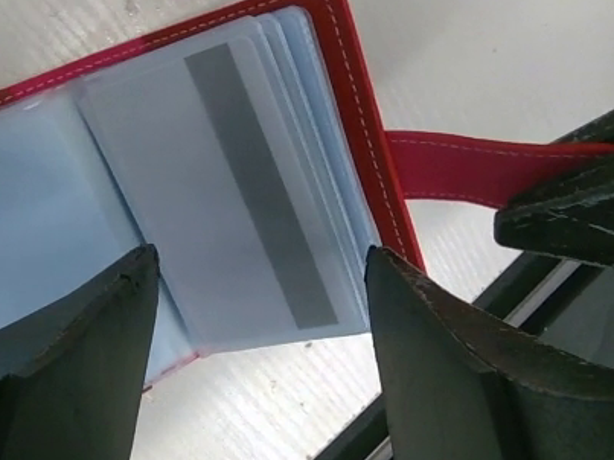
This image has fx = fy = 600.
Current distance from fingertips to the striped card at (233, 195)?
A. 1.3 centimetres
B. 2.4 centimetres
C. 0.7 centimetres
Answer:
B
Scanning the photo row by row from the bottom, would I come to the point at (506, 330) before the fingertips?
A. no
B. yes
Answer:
B
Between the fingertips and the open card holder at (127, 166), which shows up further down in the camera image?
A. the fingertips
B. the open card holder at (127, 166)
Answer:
A
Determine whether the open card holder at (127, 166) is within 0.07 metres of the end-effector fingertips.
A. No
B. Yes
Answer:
B
